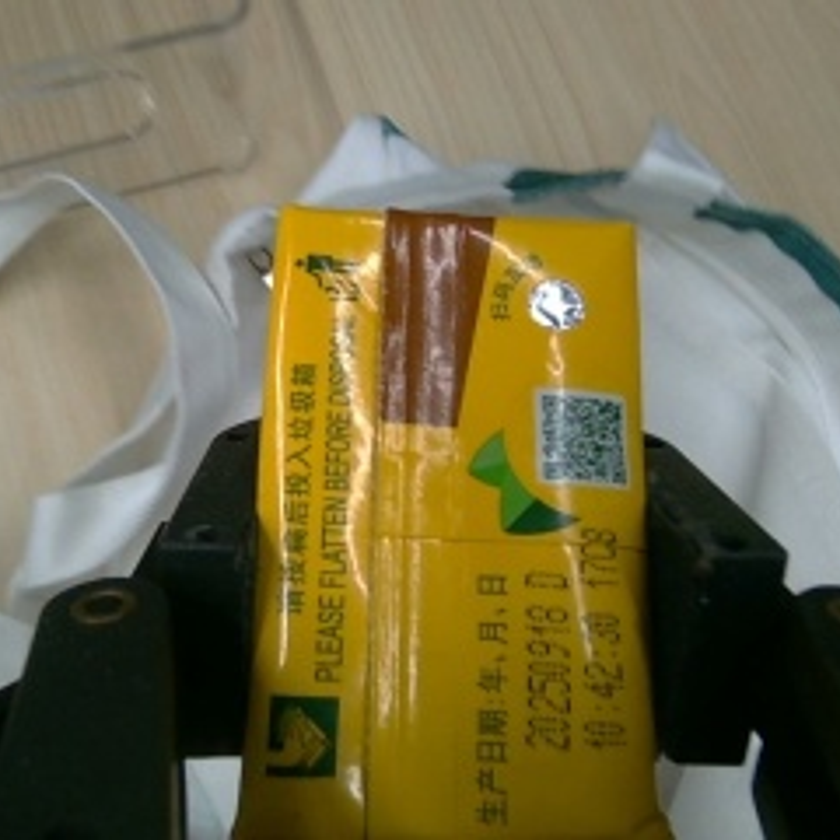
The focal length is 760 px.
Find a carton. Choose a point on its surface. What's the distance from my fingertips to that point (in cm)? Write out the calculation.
Where the fingertips would meet: at (419, 478), depth ≈ 11.2 cm
Carton: at (453, 526), depth ≈ 8.0 cm
Forward = object depth - fingertip depth = 8.0 - 11.2 = -3.2 cm
Right of the fingertips ≈ 0.1 cm
Down from the fingertips ≈ 0.3 cm
Total distance = √(forward² + right² + down²) = √((-3.2)² + 0.1² + 0.3²) = 3.2 cm
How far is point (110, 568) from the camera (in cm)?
21.2
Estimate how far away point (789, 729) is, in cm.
6.8
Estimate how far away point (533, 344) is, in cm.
8.4
